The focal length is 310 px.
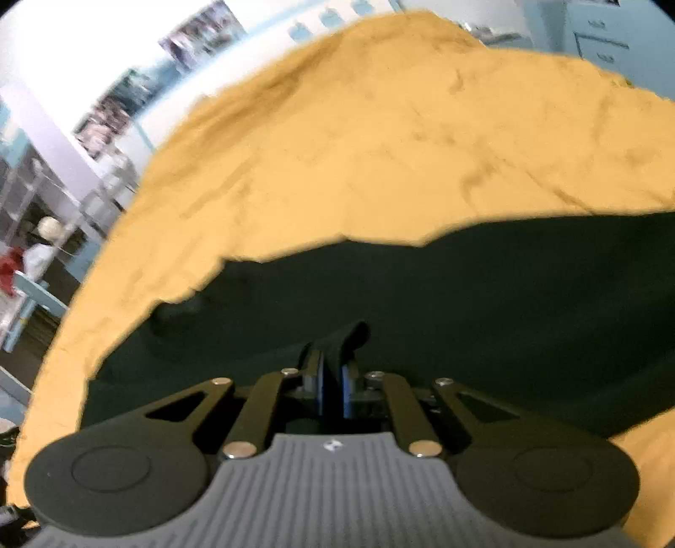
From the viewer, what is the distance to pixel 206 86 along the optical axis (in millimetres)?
1380

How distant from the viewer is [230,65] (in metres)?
1.32

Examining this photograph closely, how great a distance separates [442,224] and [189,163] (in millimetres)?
1218

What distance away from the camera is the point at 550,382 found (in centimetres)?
14.4

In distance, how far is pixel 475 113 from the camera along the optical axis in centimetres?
40.5

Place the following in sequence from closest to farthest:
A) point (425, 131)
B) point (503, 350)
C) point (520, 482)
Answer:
1. point (520, 482)
2. point (503, 350)
3. point (425, 131)

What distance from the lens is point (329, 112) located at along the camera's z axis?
2.541ft

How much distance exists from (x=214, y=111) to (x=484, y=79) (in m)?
1.14

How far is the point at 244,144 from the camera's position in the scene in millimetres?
989

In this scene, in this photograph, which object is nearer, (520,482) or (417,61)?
(520,482)

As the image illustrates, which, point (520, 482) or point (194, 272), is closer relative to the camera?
point (520, 482)

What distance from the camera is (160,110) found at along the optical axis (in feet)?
4.70

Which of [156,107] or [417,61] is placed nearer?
[417,61]

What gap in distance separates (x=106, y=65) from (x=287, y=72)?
1.26m

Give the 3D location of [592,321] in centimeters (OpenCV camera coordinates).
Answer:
(16.0, 2.3, 15.0)

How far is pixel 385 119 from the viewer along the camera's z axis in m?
0.54

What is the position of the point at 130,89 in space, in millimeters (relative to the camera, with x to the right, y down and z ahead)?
(-1220, -1156, 1319)

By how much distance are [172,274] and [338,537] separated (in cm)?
56.9

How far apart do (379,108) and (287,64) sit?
0.81 meters

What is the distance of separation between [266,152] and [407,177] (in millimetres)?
562

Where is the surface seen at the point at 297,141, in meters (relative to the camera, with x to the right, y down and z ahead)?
(-0.096, -0.352, 0.724)

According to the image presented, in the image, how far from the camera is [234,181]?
29.85 inches

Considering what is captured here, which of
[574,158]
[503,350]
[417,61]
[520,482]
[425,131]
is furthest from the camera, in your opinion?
[417,61]
